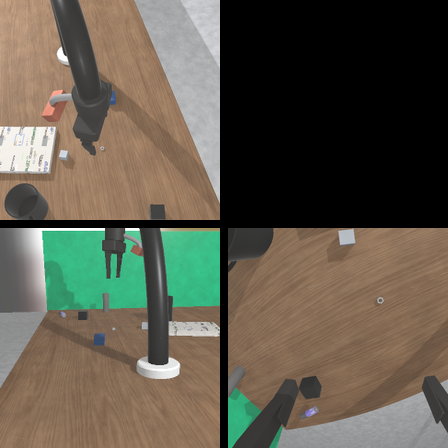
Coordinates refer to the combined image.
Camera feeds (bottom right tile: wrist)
- further back: the block seen at (346,237) or the cylinder seen at (232,381): The cylinder.
- further back: the battery seen at (309,412) or the nut seen at (381,301): The battery.
- further back: the mug seen at (244,241) or the spot at pixel (445,353): The spot at pixel (445,353).
- further back: the spot at pixel (414,262) or the spot at pixel (237,288): The spot at pixel (237,288).
